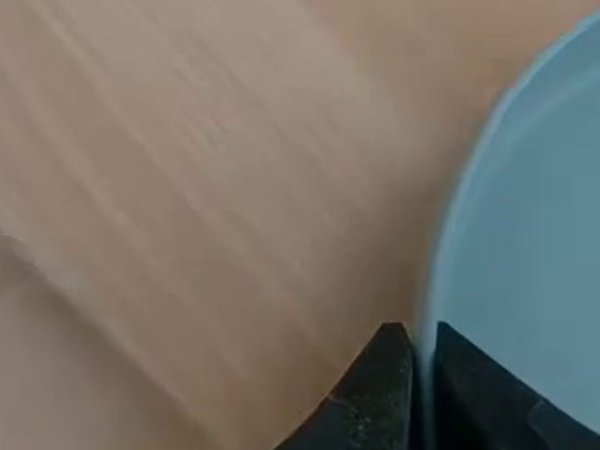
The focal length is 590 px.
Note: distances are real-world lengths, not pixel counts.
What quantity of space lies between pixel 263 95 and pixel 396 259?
0.050m

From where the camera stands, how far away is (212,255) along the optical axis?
12.8 centimetres

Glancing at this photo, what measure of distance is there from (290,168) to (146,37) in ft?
0.137

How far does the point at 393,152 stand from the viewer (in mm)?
149

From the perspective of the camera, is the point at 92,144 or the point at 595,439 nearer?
the point at 595,439

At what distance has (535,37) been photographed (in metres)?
0.178

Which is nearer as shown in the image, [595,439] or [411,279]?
[595,439]

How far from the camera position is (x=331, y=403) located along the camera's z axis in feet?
0.241

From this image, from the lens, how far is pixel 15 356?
0.145 m

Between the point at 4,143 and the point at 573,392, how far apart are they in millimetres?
128

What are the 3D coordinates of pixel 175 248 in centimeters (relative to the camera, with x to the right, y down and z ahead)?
(-2.5, 0.5, 12.6)

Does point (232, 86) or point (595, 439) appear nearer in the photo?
point (595, 439)

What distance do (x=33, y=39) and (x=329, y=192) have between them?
6.8 cm

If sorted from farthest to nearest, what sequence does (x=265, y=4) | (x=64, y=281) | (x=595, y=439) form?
(x=265, y=4) > (x=64, y=281) > (x=595, y=439)

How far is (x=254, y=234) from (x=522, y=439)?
0.264 ft

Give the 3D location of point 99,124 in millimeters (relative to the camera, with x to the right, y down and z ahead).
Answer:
(-40, -20, 127)

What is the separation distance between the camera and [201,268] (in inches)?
4.97

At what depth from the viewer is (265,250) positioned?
131 millimetres

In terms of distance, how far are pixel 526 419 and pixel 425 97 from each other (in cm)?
10.7

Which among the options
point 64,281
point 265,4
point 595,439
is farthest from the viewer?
point 265,4

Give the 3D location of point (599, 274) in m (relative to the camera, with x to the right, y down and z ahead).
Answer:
(0.070, 0.011, 0.131)

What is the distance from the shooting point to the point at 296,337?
0.129 metres

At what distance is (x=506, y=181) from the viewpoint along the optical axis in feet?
0.416
